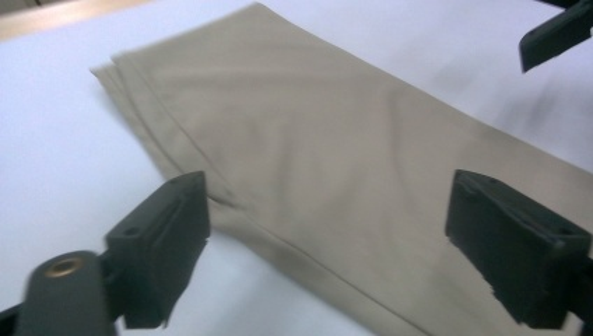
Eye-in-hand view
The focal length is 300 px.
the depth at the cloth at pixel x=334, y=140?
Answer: The camera's distance to the cloth at pixel x=334, y=140 comes out to 21.4cm.
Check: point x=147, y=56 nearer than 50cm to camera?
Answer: Yes.
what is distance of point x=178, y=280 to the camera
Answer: In camera coordinates, point x=178, y=280 has a depth of 7.5cm.
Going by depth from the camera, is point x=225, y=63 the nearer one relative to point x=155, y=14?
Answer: Yes.
